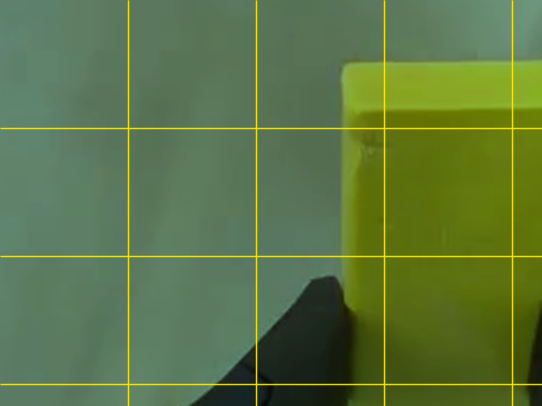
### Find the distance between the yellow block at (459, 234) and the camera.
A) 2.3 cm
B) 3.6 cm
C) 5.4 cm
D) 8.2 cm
D

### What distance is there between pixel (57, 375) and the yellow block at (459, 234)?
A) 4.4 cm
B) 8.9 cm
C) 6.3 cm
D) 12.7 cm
D

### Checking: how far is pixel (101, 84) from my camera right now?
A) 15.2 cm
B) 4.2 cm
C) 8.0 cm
A

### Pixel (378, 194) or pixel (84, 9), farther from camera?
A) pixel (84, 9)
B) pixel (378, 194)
A

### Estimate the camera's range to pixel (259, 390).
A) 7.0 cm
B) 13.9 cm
A

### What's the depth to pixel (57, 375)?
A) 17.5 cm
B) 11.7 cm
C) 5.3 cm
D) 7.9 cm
A

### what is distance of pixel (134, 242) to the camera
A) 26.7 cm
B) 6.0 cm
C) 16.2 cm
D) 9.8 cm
C

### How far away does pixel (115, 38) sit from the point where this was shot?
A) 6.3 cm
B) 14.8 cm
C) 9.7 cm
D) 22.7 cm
B

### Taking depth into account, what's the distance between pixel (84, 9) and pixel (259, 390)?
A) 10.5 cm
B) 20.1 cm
A

